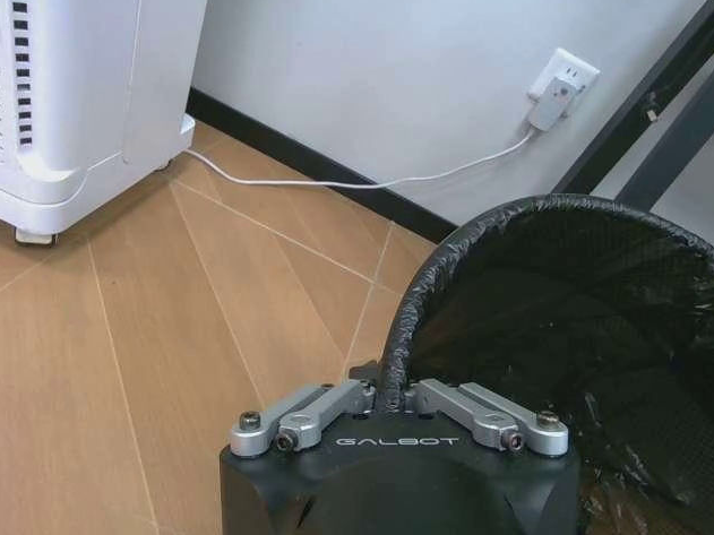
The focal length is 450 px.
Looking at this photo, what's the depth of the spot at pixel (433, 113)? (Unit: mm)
844 millimeters.

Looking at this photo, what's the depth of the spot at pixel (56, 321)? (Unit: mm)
502 millimeters.

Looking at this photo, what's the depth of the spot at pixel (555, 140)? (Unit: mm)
820 millimeters.

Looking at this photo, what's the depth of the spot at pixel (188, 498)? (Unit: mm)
426 millimeters.

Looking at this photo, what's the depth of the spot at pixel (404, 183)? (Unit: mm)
935 millimeters.

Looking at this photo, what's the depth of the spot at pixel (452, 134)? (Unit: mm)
857 millimeters.

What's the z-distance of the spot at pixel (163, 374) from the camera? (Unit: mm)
509 millimeters.

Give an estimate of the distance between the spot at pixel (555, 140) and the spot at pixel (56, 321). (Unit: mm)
830 millimeters.

